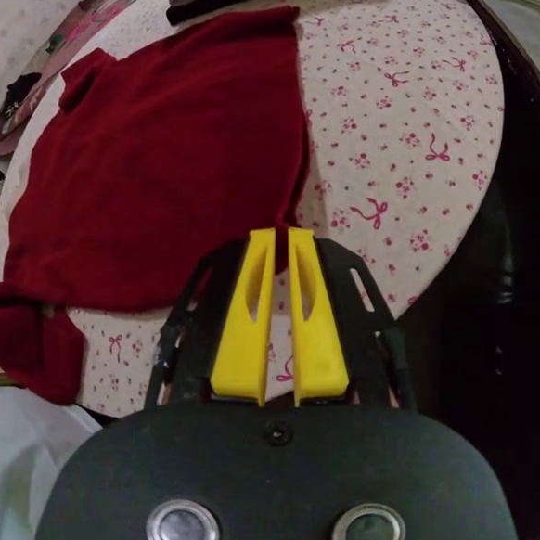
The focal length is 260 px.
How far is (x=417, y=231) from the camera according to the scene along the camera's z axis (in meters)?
0.209

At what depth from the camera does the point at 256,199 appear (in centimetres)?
25.5

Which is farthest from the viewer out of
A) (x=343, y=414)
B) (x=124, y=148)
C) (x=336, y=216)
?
(x=124, y=148)

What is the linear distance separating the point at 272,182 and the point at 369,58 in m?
0.217

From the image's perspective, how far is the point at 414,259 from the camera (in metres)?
0.207

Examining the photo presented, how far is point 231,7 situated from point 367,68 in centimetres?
37.2

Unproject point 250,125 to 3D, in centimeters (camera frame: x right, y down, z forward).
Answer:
(-2.3, -16.5, 27.0)

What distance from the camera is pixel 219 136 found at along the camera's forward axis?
27.9 cm

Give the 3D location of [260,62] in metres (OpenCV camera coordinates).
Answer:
(-0.015, -0.281, 0.285)

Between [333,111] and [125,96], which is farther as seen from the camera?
[125,96]

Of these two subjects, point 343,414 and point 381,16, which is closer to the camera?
point 343,414

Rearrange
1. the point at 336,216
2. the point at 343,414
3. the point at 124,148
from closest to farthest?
the point at 343,414 → the point at 336,216 → the point at 124,148

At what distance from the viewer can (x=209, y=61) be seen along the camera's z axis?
312mm

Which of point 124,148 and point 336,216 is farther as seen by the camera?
point 124,148

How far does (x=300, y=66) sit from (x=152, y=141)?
22.7 centimetres

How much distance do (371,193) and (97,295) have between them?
349 millimetres

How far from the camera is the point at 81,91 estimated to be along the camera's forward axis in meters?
0.422

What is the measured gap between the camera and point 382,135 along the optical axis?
0.230 m

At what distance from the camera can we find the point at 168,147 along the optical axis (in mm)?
300

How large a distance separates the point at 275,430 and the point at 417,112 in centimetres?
30.8

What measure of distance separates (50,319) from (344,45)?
0.590 meters

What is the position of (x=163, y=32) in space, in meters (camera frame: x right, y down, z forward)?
(-0.259, -0.549, 0.419)

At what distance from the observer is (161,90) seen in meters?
0.331
